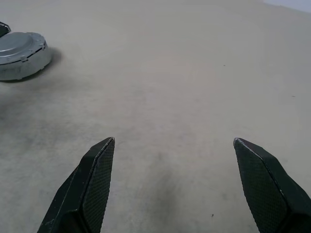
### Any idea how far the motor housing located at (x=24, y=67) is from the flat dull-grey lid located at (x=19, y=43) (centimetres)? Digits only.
3.1

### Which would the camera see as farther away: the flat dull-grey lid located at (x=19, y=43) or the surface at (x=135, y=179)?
flat dull-grey lid located at (x=19, y=43)

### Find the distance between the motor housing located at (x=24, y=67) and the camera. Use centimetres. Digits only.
23.1

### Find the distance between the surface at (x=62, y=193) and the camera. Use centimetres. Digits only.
6.4

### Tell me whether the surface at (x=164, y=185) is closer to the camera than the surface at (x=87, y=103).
Yes

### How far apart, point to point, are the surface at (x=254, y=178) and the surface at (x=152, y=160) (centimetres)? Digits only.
9.4

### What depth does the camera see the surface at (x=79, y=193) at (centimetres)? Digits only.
6.3

